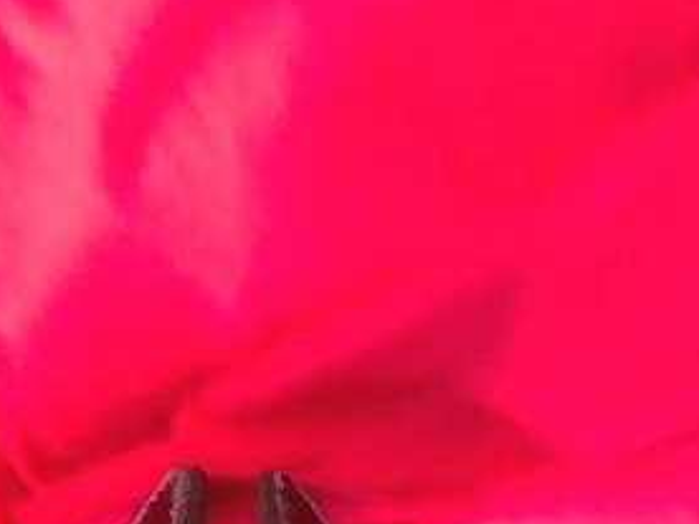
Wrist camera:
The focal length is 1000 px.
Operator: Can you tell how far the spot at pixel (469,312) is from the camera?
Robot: 5.7 inches
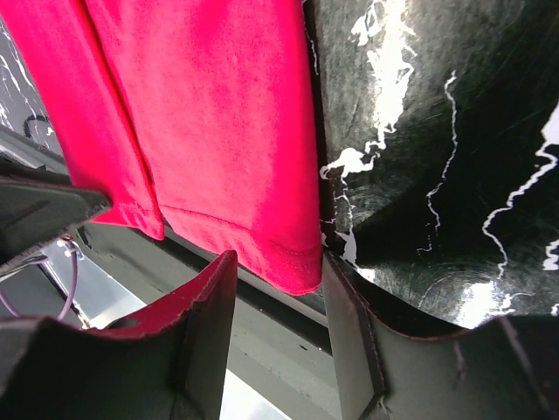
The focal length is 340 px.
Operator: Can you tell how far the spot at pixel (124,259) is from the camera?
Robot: 13.5 inches
